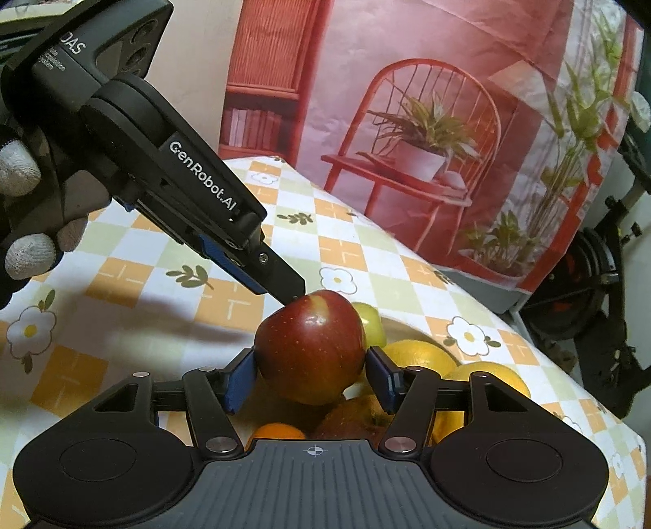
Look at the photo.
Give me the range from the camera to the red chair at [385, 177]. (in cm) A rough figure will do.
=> approximately 78 cm
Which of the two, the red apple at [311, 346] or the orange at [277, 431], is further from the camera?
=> the orange
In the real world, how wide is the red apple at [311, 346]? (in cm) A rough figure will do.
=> approximately 5 cm
